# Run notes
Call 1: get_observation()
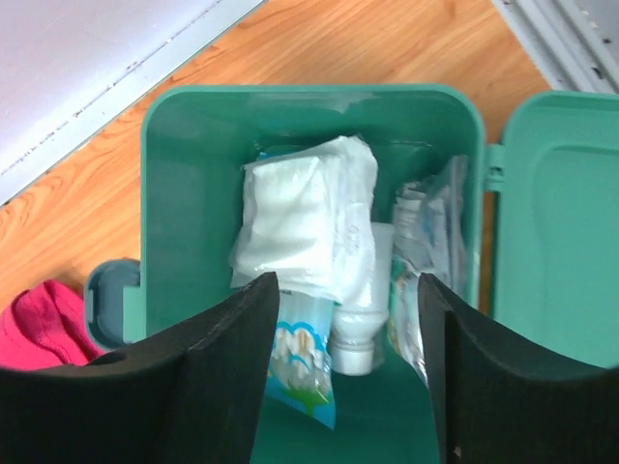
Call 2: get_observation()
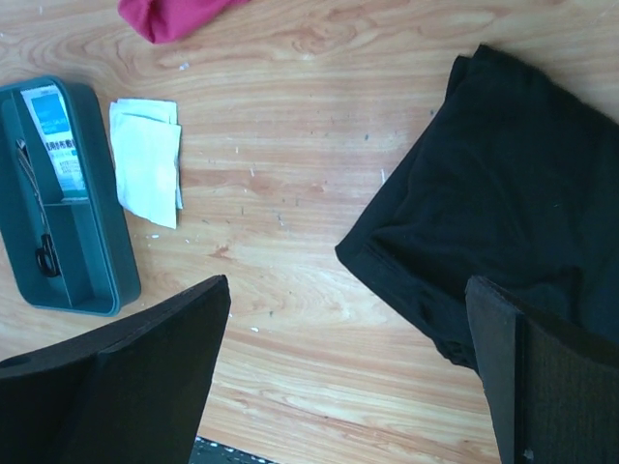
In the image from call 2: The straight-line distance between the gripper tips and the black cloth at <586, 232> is thirteen centimetres.
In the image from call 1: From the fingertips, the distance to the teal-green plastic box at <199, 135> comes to fourteen centimetres.
